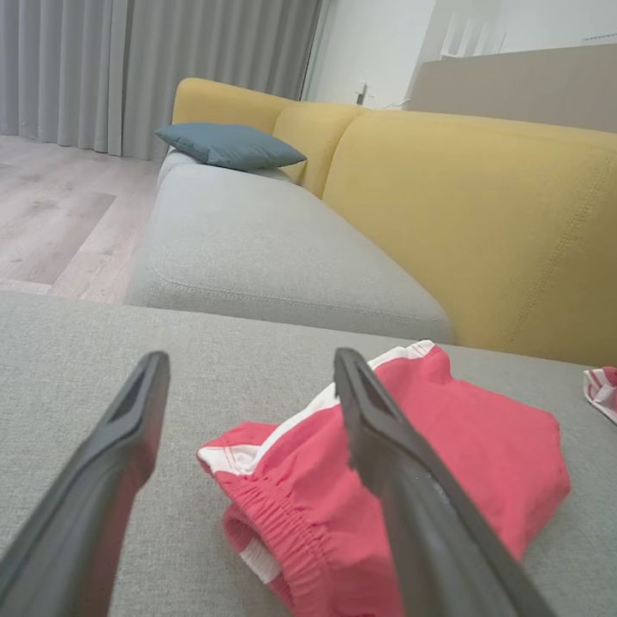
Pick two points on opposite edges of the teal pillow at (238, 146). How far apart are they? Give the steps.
True size ≈ 64.7 cm
Edge pixels: (156, 132), (305, 159)
Apparent size = sqrt((305 - 156)^2 + (159 - 132)^2) = 151 px
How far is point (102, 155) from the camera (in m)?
3.306
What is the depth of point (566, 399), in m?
0.435
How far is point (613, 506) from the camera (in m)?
0.299
